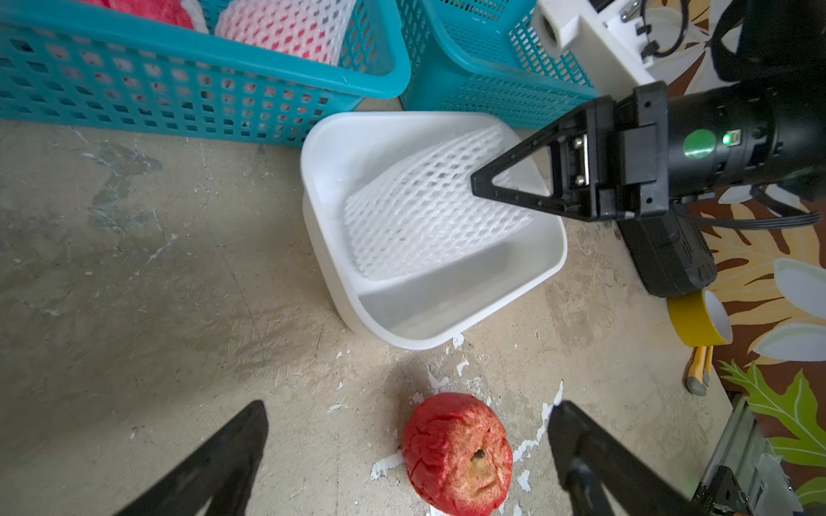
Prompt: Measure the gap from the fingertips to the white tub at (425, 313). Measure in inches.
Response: 6.5 inches

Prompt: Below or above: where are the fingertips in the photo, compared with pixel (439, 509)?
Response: above

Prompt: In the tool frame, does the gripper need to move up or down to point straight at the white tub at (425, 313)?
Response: down

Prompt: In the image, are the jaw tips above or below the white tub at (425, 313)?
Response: below

